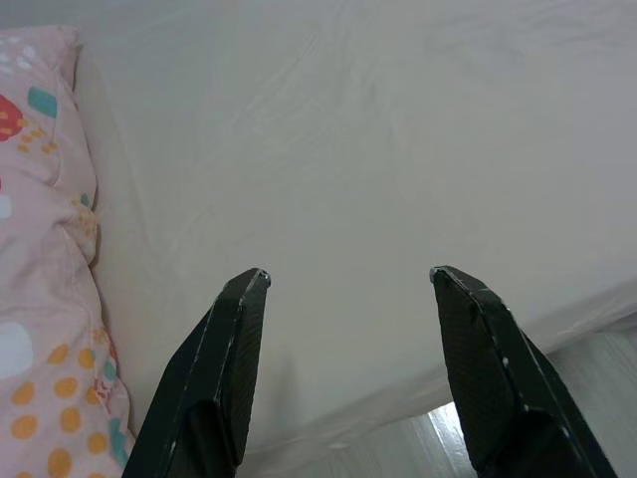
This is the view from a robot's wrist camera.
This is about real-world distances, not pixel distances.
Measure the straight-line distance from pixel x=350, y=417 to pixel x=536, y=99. Best guess: 34.5 centimetres.
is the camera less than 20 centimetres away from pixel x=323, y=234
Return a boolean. False
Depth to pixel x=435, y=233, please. Close to 35.6 centimetres.
